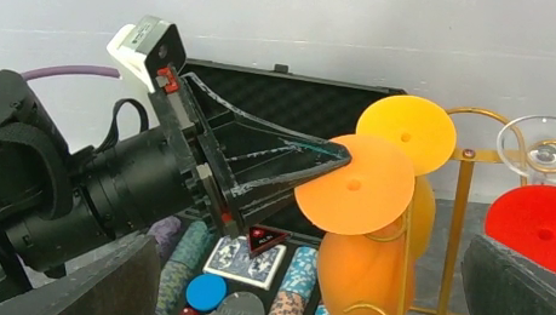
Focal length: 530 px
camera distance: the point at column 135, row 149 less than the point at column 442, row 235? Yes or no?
yes
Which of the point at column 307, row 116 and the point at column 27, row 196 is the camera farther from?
the point at column 307, row 116
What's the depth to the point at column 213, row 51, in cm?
about 73.5 centimeters
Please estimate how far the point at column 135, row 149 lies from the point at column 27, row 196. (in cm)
about 6.6 centimeters
